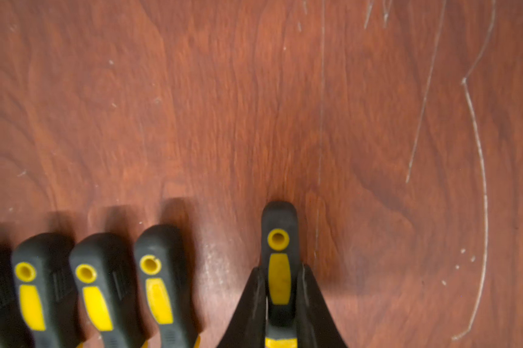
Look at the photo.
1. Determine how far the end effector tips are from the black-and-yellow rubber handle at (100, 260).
7.7 cm away.
